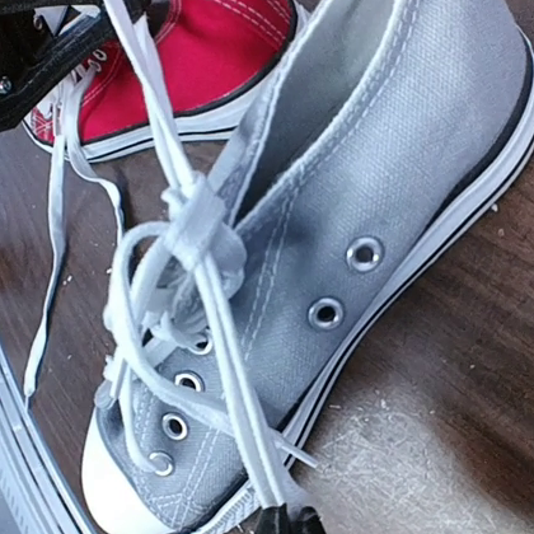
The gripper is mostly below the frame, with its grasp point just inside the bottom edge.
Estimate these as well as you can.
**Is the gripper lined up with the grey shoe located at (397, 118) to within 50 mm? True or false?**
false

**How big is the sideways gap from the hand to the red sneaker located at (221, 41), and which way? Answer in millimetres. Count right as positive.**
-23

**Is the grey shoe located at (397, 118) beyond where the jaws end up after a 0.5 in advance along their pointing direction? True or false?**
true

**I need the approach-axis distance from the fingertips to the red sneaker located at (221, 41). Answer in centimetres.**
8.9

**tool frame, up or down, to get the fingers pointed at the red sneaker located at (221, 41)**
up

